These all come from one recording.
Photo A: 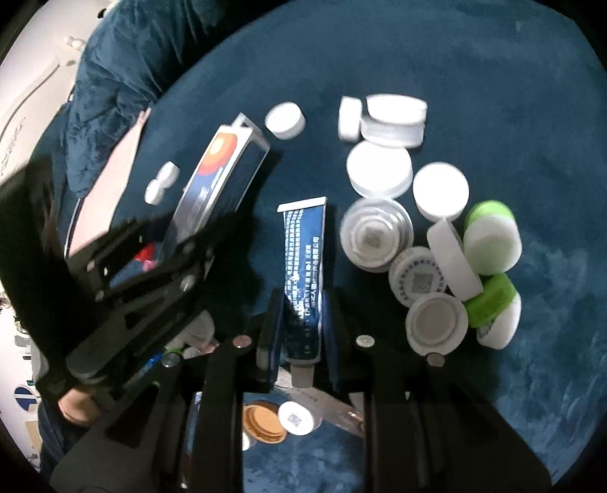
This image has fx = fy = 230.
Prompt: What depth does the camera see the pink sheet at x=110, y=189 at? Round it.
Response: 36 centimetres.

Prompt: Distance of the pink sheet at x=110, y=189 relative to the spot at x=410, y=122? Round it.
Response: 54 centimetres.

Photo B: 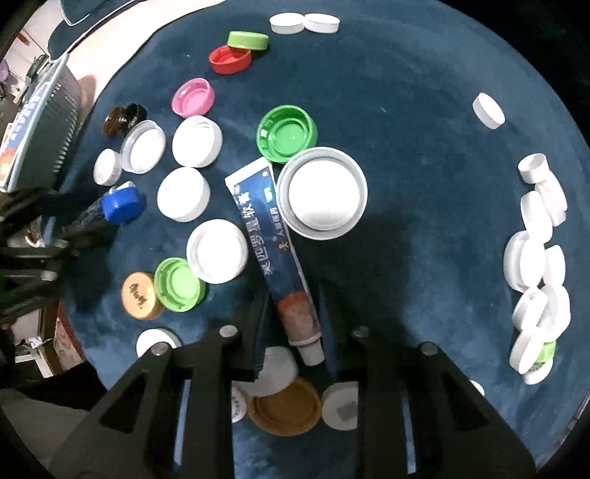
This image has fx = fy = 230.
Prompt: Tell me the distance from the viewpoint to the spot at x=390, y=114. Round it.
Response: 11 centimetres.

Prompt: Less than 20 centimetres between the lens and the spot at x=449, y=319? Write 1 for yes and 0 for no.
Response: 1

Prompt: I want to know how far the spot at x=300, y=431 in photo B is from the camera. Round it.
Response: 9 centimetres.

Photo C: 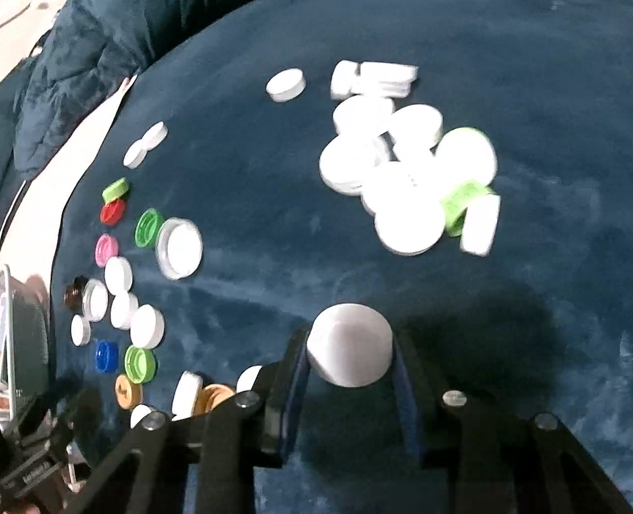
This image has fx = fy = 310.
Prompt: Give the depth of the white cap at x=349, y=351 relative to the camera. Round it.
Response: 10 centimetres.

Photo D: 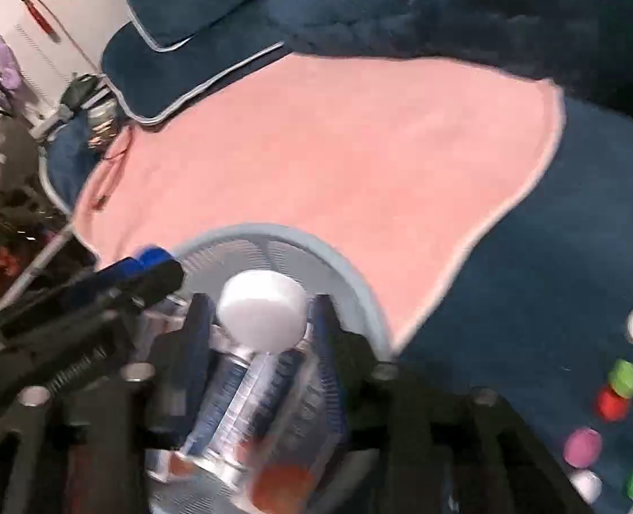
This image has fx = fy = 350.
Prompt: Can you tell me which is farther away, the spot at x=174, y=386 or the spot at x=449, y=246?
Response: The spot at x=449, y=246.

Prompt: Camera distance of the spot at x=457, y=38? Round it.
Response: 40 centimetres.

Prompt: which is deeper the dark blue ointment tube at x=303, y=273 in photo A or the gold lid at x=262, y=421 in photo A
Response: The gold lid.

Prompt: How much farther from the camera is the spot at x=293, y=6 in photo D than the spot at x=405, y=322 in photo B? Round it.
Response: 39 centimetres.

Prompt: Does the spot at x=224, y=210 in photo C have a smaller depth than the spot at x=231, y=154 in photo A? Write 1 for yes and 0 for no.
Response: 0

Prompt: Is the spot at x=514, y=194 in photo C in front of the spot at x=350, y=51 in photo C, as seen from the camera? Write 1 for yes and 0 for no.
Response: 1

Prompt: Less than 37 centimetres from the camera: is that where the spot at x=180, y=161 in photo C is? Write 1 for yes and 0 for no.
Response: 1

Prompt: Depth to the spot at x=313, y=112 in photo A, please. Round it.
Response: 16 centimetres.

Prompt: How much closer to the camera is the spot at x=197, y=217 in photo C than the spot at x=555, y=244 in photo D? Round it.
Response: 4 centimetres.

